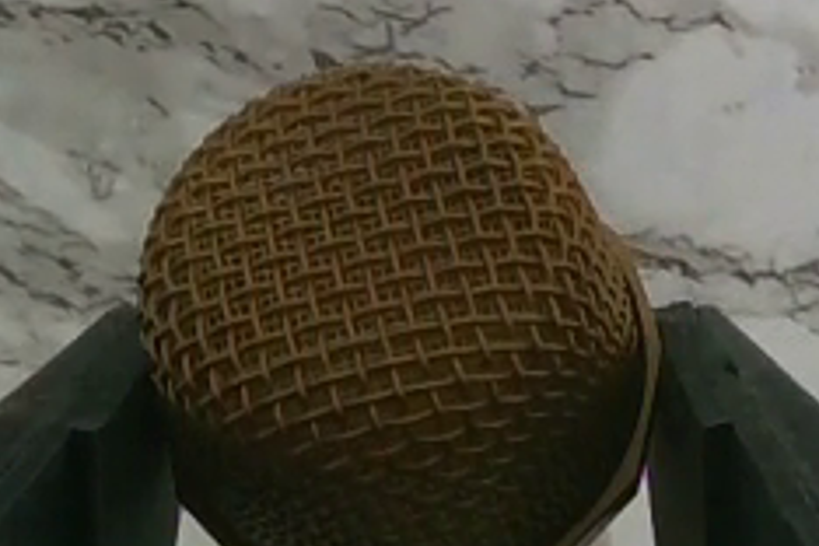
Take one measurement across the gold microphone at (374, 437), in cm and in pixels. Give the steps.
Real size ~ 3.9 cm
Edges: (173, 425), (645, 454)
Apparent size = sqrt((645 - 173)**2 + (454 - 425)**2) = 473 px
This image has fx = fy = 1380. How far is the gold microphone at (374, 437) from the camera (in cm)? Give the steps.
Distance from the camera = focal length * real size / apparent size = 1380 * 3.9 / 473 = 11.4 cm
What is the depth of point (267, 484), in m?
0.11
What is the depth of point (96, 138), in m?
0.23
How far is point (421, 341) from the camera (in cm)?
10.5
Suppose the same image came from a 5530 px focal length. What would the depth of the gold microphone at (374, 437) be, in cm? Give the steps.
Distance from the camera = focal length * real size / apparent size = 5530 * 3.9 / 473 = 45.6 cm
